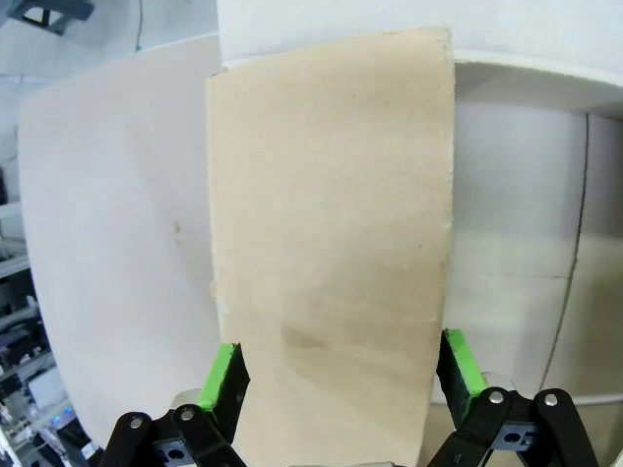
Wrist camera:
the spot at (284,237) z distance from camera = 150 mm
the spot at (370,188) z distance from camera = 122 mm
the spot at (366,265) z distance from camera = 129 mm
